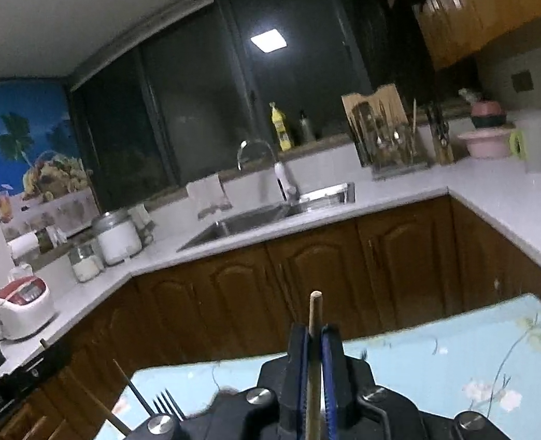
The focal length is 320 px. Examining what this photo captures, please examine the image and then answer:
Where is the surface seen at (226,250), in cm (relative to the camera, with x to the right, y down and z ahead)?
(-17.8, 12.2, 128.2)

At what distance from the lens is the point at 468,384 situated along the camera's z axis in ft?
0.98

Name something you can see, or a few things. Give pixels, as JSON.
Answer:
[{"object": "fork", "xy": [167, 403]}, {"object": "rice cooker", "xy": [22, 304]}, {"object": "wooden spatula", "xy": [314, 418]}]

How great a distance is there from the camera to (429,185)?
108.3 centimetres

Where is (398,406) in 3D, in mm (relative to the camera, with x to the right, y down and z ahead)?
(30, 44, 62)

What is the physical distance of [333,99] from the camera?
167.2cm

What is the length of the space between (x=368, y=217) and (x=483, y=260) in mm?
446

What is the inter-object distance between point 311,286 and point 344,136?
806 mm

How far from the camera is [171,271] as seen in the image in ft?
4.52

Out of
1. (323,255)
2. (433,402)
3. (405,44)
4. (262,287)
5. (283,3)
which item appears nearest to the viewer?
(433,402)

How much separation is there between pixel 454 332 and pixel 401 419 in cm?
43.7

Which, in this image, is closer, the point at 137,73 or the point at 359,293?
the point at 359,293

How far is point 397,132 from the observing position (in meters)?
1.33

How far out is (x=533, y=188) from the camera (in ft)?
2.23

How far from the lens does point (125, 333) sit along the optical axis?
4.218 feet

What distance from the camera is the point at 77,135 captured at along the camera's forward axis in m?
2.10

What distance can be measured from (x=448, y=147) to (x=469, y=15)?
646 mm

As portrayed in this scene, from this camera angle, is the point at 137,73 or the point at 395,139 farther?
the point at 137,73
